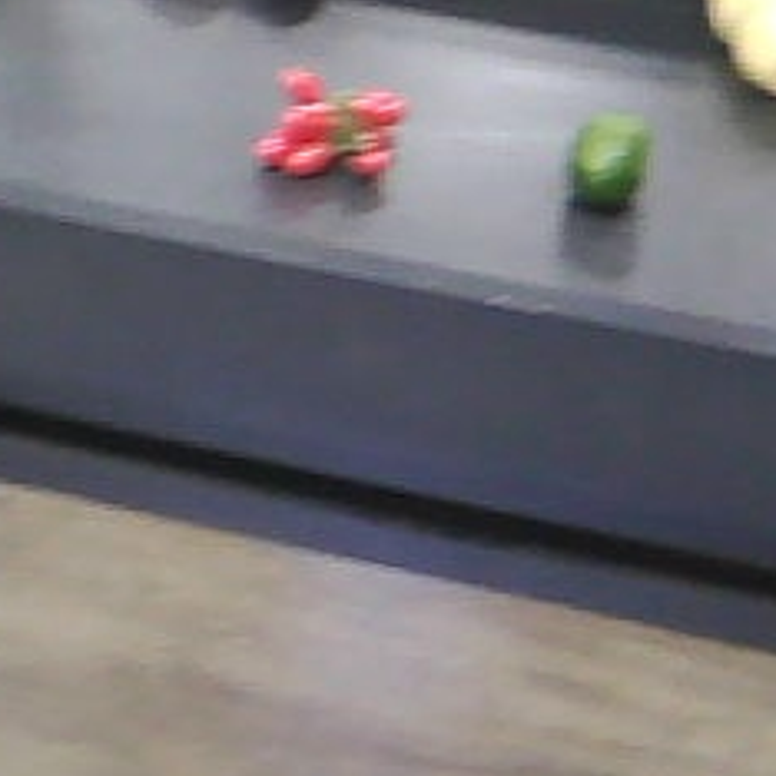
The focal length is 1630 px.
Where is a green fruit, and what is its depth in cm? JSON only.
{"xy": [608, 164], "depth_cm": 100.0}
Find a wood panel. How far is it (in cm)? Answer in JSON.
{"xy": [310, 714], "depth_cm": 104.0}
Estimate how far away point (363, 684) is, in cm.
101.6
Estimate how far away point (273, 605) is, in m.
0.997
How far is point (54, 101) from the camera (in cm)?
108.1
